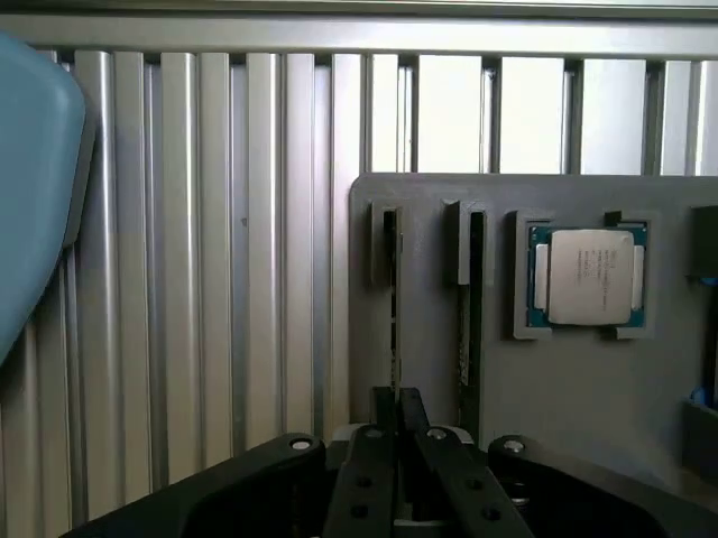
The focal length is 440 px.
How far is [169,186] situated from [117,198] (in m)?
0.026

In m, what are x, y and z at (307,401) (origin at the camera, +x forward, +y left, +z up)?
(0.216, 0.024, -0.062)

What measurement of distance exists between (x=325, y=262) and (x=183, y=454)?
0.117m

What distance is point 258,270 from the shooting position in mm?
213

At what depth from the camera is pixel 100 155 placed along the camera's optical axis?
0.680 feet

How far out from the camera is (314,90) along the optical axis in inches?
8.32

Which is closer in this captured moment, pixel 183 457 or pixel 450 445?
pixel 450 445

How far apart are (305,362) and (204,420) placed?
58 millimetres

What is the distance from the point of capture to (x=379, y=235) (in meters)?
0.190

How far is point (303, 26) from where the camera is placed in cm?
20.8

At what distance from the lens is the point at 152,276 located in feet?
0.700

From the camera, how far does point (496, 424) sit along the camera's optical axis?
20.9 centimetres

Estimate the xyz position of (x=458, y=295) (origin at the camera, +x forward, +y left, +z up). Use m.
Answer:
(0.206, -0.047, -0.010)

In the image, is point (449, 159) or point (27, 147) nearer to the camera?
point (27, 147)

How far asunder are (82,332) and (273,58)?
6.33 inches

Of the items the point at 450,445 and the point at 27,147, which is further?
the point at 27,147

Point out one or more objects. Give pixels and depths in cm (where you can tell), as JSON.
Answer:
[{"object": "grey holder", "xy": [585, 393], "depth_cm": 20.9}, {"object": "ram", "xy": [393, 303]}, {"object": "silver processor", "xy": [587, 277], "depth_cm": 19.2}]

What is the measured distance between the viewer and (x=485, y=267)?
179 millimetres
